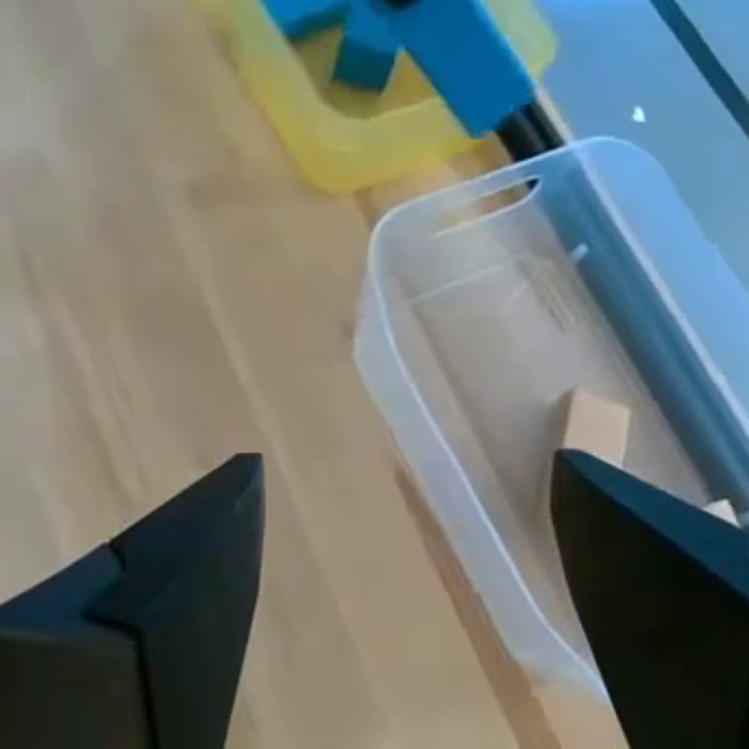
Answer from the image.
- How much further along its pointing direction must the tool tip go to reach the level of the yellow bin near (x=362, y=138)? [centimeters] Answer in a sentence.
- For the fingertips to be even with the yellow bin near (x=362, y=138), the arm must advance 23.9 centimeters.
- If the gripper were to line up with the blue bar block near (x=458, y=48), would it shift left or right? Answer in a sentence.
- Measured against the claw, the blue bar block near (x=458, y=48) lies right.
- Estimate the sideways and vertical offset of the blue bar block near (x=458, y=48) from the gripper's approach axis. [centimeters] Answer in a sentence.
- The gripper should go 3.3 centimeters to the right and 7.3 centimeters up.
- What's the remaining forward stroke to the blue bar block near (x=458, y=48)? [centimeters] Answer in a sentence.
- In the pointing direction, the distance still to close between the jaws and the blue bar block near (x=458, y=48) is 21.1 centimeters.
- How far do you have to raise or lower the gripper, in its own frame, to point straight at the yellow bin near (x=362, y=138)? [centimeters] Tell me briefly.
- Shift 3.7 centimeters up.
